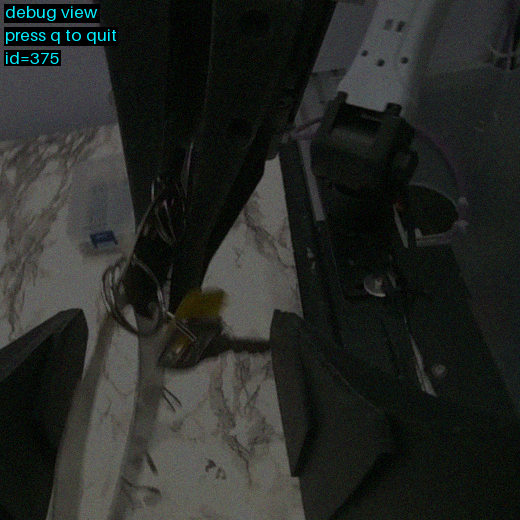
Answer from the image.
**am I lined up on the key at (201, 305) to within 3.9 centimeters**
Yes.

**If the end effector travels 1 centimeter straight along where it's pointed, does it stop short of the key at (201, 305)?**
Yes.

